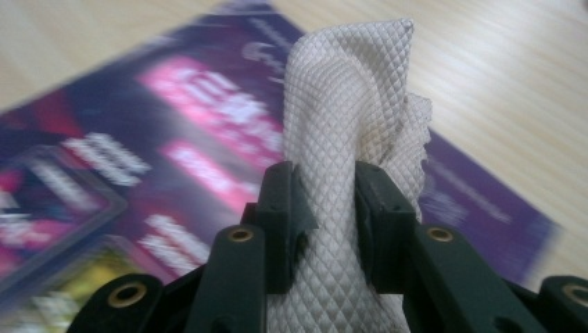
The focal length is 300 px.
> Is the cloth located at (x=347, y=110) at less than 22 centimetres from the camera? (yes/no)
Yes
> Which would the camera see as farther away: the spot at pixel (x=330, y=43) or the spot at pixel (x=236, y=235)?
The spot at pixel (x=330, y=43) is deeper.
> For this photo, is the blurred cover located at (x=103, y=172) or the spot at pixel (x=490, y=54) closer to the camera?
Going with the blurred cover located at (x=103, y=172).
